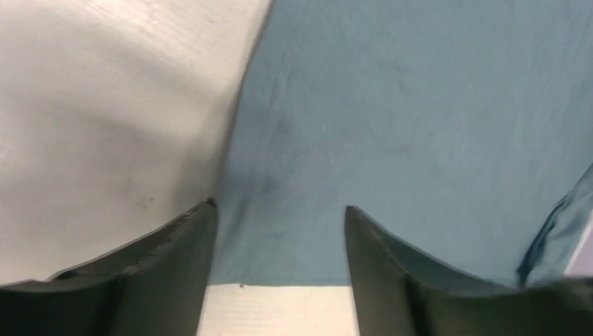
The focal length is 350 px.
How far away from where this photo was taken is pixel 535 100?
1.197 ft

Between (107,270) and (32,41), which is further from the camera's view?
(32,41)

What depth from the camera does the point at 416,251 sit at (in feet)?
0.31

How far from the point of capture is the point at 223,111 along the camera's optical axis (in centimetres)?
16.9

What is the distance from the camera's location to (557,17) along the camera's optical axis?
335mm

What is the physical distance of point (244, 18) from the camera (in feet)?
0.53

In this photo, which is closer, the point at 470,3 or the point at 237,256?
the point at 237,256

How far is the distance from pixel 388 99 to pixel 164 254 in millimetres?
187

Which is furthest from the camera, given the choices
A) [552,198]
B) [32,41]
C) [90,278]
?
[552,198]

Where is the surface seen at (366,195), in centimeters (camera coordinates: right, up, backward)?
(5.0, -2.0, -25.3)

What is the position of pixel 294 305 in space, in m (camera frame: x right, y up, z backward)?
(-0.001, -0.098, -0.247)

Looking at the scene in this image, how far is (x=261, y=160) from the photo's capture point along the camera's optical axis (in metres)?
0.19

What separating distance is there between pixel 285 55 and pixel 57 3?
98 millimetres

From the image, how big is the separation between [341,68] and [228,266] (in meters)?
0.13

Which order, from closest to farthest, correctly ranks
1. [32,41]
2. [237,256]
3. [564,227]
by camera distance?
[32,41] → [237,256] → [564,227]

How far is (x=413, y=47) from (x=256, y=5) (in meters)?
0.12

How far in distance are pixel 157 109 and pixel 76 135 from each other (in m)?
0.03

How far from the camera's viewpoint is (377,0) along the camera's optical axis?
20.2 centimetres

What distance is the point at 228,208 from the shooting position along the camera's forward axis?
0.19 meters

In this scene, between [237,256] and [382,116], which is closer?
[237,256]

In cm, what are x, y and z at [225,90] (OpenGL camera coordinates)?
(-3.4, 3.7, -16.7)

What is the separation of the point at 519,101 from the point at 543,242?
0.30m

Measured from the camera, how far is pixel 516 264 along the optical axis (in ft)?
1.64
